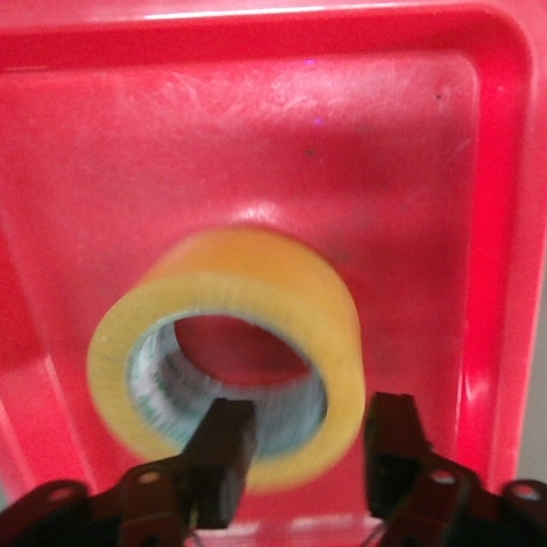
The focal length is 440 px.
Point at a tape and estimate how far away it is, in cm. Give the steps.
Pixel: (260, 278)
Opposite edges: (105, 314), (363, 392)
Span in pixels = √((363 − 105)² + (392 − 314)²) = 270 px
Physical span ≈ 10.5 cm
Distance from the camera = focal length × physical span ÷ span in pixels = 440 × 10.5 ÷ 270 = 17.1 cm
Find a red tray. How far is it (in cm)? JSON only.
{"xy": [386, 133], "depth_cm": 19.2}
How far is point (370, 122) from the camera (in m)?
0.190
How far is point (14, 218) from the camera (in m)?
0.201
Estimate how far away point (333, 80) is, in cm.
18.4
